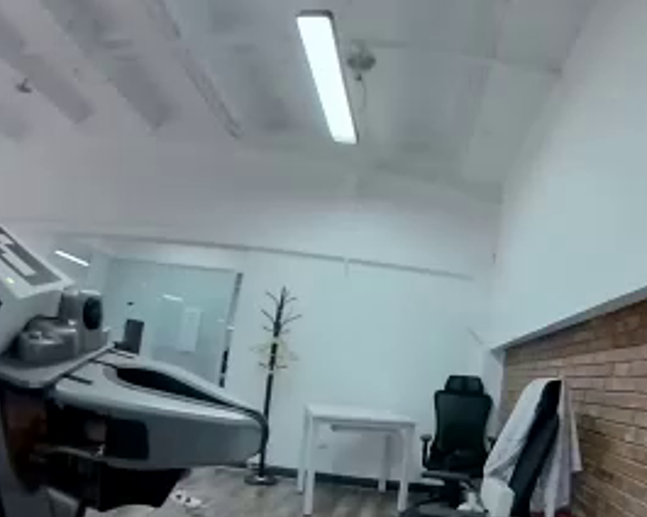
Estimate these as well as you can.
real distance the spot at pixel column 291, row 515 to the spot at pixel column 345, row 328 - 1.73 m
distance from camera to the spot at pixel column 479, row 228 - 3.53 m
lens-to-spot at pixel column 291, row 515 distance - 2.41 m
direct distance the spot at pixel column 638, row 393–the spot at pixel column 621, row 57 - 1.37 m
